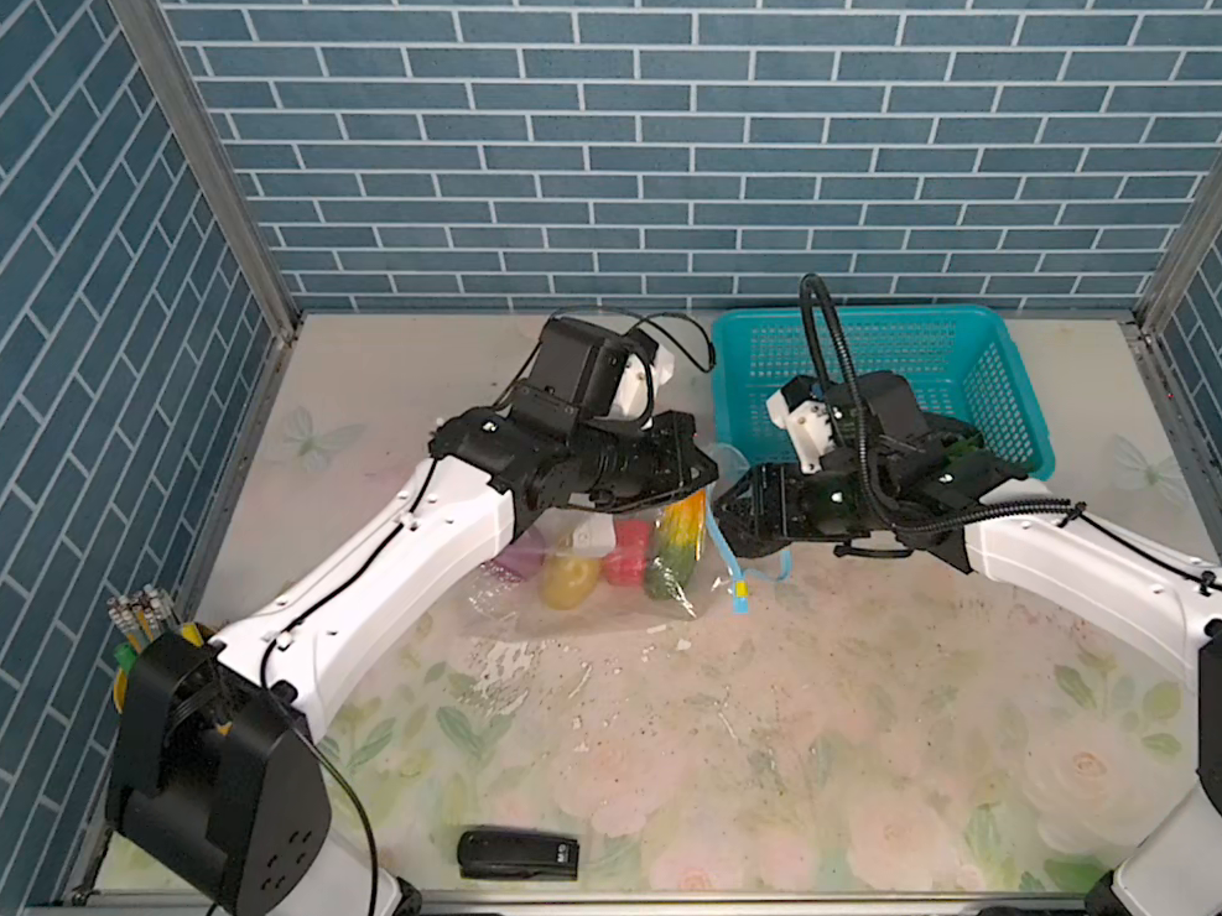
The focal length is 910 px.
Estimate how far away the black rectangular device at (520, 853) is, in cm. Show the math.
Actual size: about 10.4 cm
Opposite edges: (459, 853), (582, 853)
Size in pixels = 582 - 459 = 123 px
Distance = focal length * actual size / size in pixels = 910 * 10.4 / 123 = 76.9 cm
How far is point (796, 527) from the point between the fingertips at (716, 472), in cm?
8.7
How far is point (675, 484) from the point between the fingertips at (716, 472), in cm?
11.1
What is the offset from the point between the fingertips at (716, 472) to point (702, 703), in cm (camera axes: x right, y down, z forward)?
-1.0, 23.5, 8.9
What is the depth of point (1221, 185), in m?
1.088
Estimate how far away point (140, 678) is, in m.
0.437
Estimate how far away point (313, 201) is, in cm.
112.9
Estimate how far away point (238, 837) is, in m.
0.426
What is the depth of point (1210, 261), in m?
1.162
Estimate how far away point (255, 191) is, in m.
1.114
